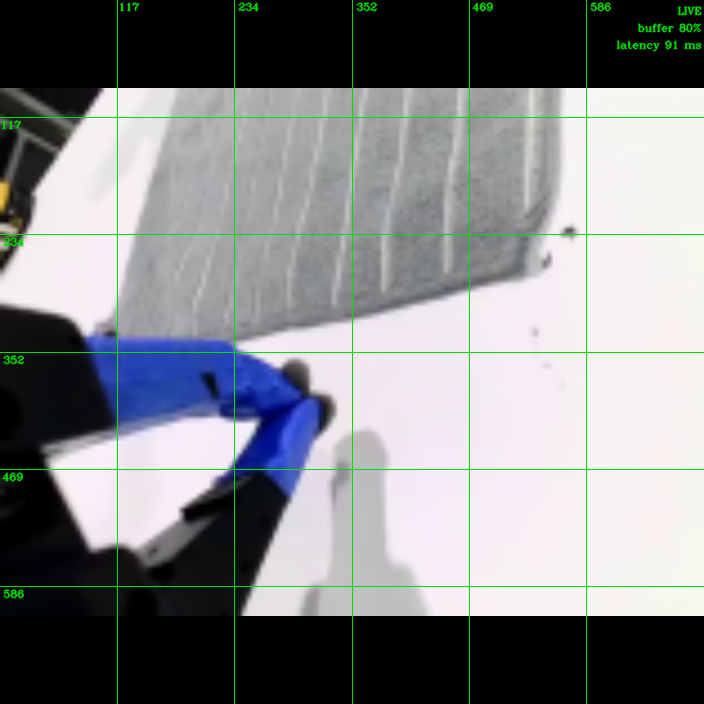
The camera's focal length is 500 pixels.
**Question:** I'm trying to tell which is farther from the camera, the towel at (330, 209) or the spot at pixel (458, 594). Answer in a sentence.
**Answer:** Between the towel at (330, 209) and the spot at pixel (458, 594), the one lying at greater depth is the towel at (330, 209).

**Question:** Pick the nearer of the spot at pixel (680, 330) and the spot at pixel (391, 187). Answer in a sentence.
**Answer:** Between the spot at pixel (680, 330) and the spot at pixel (391, 187), the one more in the foreground is the spot at pixel (680, 330).

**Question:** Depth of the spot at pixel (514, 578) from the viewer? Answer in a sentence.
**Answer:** The distance from the camera to the spot at pixel (514, 578) comes out to 4 inches.

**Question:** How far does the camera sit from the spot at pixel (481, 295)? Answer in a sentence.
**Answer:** The scene depth at the spot at pixel (481, 295) is 5 inches.

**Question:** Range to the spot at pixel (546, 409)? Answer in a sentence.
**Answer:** The scene depth at the spot at pixel (546, 409) is 4 inches.

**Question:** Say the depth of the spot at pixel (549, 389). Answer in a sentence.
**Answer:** The z-distance from the camera to the spot at pixel (549, 389) is 4 inches.

